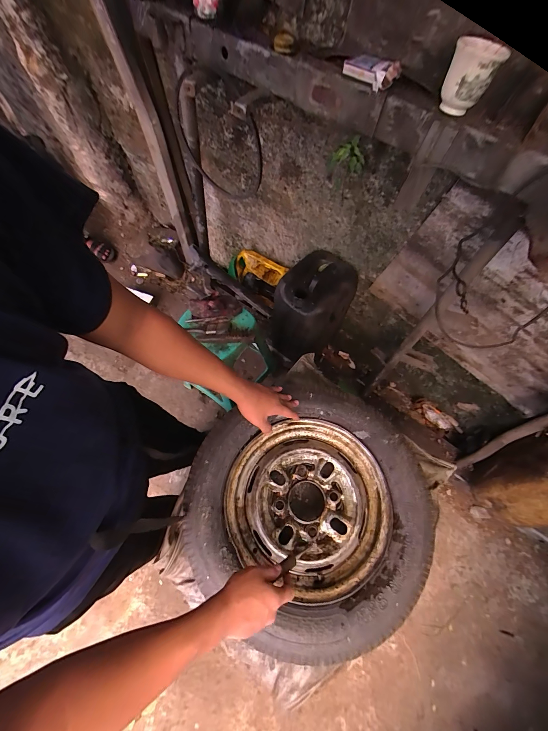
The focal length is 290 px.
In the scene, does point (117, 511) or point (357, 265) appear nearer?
point (117, 511)

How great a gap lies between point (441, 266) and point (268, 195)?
628 mm

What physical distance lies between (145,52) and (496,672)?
2248 millimetres

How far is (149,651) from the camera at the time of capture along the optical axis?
31.4cm

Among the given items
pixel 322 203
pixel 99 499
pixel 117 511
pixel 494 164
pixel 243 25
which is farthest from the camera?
pixel 322 203

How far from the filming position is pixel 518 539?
108.4cm

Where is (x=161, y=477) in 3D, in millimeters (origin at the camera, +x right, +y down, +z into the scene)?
(-476, 474, 1214)

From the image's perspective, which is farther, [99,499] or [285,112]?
[285,112]

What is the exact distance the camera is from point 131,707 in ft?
0.897

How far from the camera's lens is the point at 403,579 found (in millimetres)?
521

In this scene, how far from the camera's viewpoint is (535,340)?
818mm

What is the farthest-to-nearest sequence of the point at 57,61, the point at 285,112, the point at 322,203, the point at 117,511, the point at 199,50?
the point at 57,61 → the point at 322,203 → the point at 285,112 → the point at 199,50 → the point at 117,511

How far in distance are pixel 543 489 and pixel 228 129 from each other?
138.8cm

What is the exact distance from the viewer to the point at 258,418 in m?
0.543

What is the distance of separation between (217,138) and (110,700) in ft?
4.149

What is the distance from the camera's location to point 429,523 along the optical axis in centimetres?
56.2

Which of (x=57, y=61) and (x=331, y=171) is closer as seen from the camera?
(x=331, y=171)

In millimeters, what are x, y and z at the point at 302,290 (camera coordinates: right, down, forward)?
(97, -260, 991)

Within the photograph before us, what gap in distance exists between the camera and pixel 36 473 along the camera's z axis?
23.0 cm

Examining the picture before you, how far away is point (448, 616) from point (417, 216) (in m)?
1.325

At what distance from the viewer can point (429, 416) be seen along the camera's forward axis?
4.130ft

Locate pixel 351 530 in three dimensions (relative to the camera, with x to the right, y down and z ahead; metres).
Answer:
(0.151, 0.321, 0.560)

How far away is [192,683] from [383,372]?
121.2cm
